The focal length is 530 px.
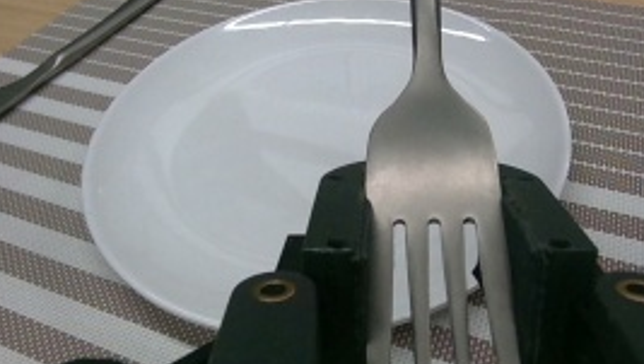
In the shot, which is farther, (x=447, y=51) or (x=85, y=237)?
(x=447, y=51)

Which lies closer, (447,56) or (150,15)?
(447,56)

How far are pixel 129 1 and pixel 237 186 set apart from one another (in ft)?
0.609

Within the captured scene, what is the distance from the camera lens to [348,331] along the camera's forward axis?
76mm

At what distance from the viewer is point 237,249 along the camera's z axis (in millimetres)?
202

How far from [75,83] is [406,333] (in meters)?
0.230

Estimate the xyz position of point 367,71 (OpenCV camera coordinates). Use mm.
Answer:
(24, -56, 263)

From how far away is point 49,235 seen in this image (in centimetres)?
22.7

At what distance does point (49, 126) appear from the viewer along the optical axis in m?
0.276

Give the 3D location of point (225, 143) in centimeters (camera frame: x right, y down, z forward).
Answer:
(-4.3, -1.8, 24.4)

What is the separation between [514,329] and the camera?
81mm

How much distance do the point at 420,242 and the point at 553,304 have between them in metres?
0.025

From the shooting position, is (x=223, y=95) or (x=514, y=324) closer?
(x=514, y=324)

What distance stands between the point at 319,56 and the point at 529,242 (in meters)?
0.216

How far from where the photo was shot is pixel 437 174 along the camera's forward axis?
96 mm

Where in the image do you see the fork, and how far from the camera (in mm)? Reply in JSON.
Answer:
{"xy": [428, 174], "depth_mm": 96}

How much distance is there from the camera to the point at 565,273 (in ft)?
0.228

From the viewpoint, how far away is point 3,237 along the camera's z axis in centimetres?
23.0
